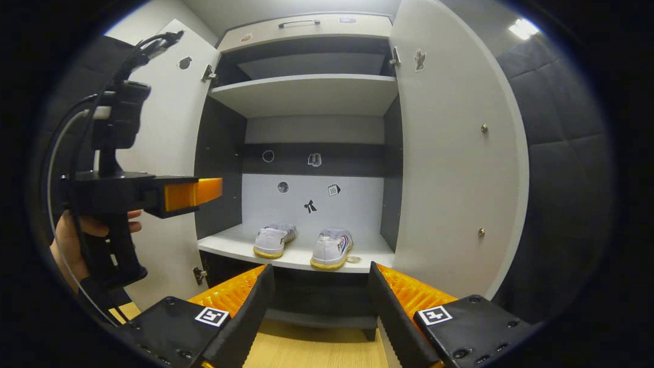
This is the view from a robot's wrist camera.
- Quick one: depth of the tall white-and-grey shoe cabinet at pixel (307, 95)?
- About 18 inches.
- I need to know if point (236, 127) is closer than 17 inches to the camera. Write 1 for yes and 0 for no.
- 0
- Depth reading at point (262, 272)?
- About 5 inches.
- Who's farther from the camera here, point (345, 263) or point (363, 135)?
- Point (363, 135).
- Estimate how far from the lens point (303, 318) is.
- About 14 inches.
- distance from camera to point (189, 89)?
- About 12 inches.
